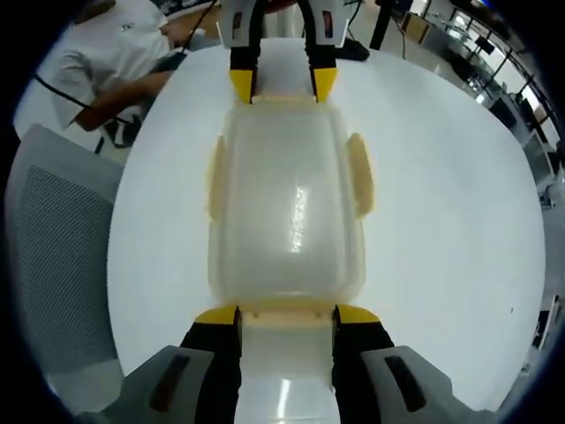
Q: What distance is point 257,161 from the camera at?
a: 22.6 centimeters b: 13.4 centimeters
A: b
Q: What distance separates point 157,337 from the camera?
a: 11.2 centimeters b: 5.2 centimeters
A: a
Q: Looking at this photo, what's the depth of point 255,188?
a: 22.8 centimeters b: 13.0 centimeters c: 7.4 centimeters d: 4.2 centimeters
A: b
Q: Estimate how far from the lens point 280,248 is.
a: 12.4 centimeters b: 22.6 centimeters
A: a
Q: Tell me the distance from the viewpoint to point 361,168.
a: 4.0 centimeters b: 14.4 centimeters c: 7.6 centimeters
A: b
Q: What is the true 3D distance from point 255,188 to point 290,162?
a: 5.5 centimeters b: 3.5 centimeters c: 2.2 centimeters
A: b
Q: Quick one: depth of point 433,267?
a: 12.8 centimeters b: 24.9 centimeters
A: a
Q: In this picture, how far from the camera is point 290,162?
a: 14.0 centimeters b: 8.6 centimeters
A: a
